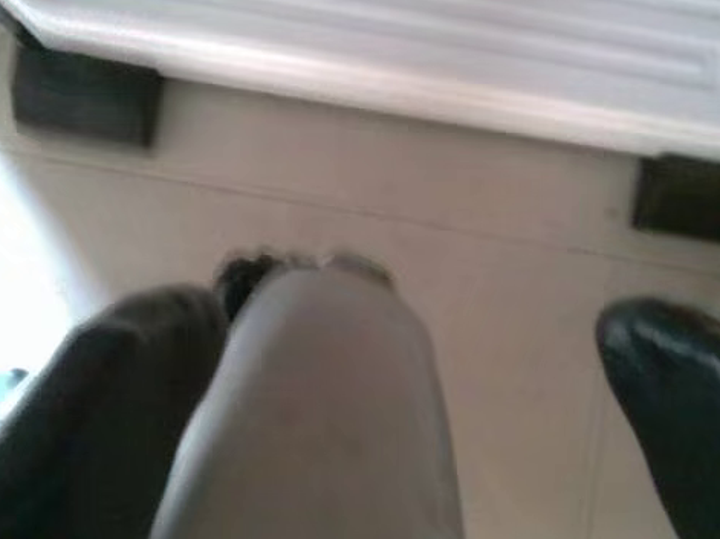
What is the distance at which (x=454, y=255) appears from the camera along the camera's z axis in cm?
54.9

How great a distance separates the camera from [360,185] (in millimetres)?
547

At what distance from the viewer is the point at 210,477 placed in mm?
90

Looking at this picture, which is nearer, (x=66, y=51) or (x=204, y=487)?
(x=204, y=487)

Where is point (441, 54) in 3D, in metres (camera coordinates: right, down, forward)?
(0.063, -0.167, 0.472)

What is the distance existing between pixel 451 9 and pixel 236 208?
243 mm

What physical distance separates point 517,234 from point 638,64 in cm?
16.9

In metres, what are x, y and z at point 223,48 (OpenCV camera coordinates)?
(-0.106, -0.173, 0.476)

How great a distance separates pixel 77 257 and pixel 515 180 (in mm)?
392

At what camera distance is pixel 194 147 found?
540mm

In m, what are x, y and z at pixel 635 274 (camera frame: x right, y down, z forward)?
(0.249, 0.004, 0.556)

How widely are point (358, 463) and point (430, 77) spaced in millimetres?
419

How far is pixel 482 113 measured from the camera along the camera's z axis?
50.2cm

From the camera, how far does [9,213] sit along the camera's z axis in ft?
1.748

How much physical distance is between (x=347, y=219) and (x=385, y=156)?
2.60 inches

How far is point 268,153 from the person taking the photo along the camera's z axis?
1.782 ft

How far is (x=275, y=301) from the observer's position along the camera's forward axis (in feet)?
0.449

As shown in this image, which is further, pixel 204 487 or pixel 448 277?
pixel 448 277

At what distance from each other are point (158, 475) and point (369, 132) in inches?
19.48

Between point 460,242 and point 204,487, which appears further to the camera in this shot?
point 460,242

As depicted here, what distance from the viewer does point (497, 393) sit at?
54.4 centimetres
